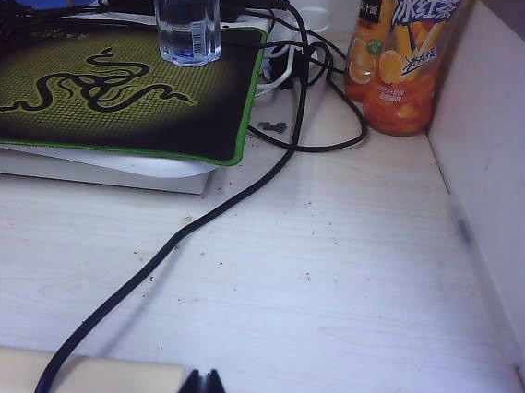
Query: How far must the end effector move forward until its tips are level with the bottle at (x=399, y=96) in inches? Format: JSON
Result: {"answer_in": 13.2}
Query: I'm aiming for the bottle at (x=399, y=96): left or right from here? Format: JSON
Result: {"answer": "right"}
